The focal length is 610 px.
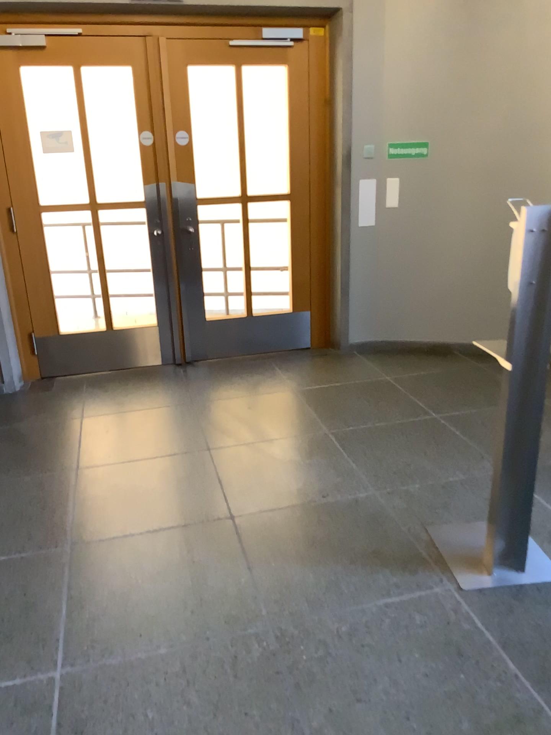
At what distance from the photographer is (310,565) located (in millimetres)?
2373

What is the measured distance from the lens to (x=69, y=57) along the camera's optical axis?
12.7 ft

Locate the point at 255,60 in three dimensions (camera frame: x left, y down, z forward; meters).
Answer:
(0.13, -2.04, 4.15)

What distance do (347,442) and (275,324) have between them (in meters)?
1.66

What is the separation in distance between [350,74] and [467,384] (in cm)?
230

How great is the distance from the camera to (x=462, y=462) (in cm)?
310

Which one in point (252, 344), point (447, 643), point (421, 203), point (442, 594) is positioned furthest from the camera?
point (252, 344)

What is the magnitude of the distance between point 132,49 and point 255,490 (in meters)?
2.96

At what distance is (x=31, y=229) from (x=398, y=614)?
11.1 ft

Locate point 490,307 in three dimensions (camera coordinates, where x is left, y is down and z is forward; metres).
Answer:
(-1.61, -0.39, 4.53)

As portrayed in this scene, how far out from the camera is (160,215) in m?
4.31

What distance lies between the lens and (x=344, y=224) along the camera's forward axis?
4.59 metres

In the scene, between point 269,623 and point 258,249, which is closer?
point 269,623

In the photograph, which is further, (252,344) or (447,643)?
(252,344)

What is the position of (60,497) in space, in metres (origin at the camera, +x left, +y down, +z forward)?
(1.02, 0.65, 2.90)

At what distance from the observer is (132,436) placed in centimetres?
350

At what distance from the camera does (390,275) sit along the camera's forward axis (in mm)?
4695

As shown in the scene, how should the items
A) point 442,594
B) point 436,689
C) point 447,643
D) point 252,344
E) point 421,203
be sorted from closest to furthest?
point 436,689, point 447,643, point 442,594, point 421,203, point 252,344

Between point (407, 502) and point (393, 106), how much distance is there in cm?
289

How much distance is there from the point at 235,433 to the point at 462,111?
272cm

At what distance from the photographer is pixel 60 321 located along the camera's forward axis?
14.5ft

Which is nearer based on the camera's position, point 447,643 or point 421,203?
point 447,643

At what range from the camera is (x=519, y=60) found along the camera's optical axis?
400cm
